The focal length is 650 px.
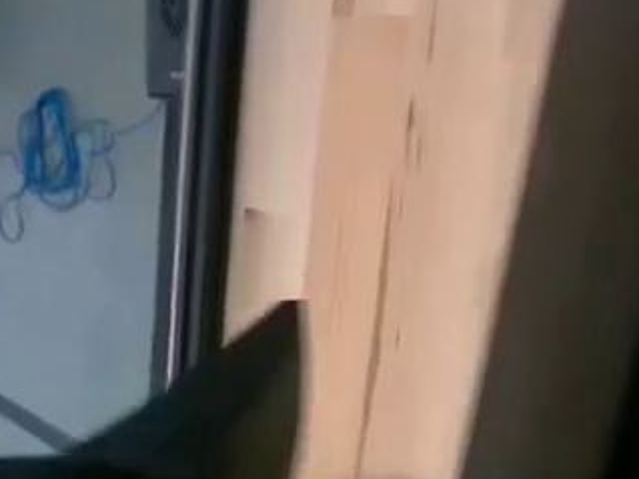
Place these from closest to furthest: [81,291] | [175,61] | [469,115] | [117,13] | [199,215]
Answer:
[469,115]
[199,215]
[175,61]
[117,13]
[81,291]

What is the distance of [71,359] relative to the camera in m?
1.922

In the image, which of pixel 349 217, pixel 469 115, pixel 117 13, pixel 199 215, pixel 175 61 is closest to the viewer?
pixel 469 115

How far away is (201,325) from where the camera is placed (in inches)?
14.70

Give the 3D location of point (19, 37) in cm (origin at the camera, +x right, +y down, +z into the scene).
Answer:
(-85.6, -58.0, 189.8)

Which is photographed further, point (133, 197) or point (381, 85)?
point (133, 197)

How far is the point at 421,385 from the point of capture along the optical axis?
1.006 ft

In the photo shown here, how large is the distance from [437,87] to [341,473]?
7.94 inches

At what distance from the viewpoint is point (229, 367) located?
0.081 metres

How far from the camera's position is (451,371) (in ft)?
0.973

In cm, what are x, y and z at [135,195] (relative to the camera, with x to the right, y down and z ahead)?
(-46.5, -11.3, 168.4)

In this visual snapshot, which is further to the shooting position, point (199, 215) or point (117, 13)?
point (117, 13)

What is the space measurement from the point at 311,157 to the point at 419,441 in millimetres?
149

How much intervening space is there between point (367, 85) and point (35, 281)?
74.54 inches

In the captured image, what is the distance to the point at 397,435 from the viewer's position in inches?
12.50

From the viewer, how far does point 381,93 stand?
301 millimetres

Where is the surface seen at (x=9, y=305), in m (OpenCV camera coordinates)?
(-0.959, 0.204, 2.080)

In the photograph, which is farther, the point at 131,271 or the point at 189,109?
the point at 131,271

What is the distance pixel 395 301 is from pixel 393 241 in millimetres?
29

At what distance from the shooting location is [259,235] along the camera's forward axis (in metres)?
0.354

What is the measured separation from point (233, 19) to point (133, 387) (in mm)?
1587

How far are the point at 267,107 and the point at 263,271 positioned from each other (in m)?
0.088

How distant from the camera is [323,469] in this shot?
0.347 metres
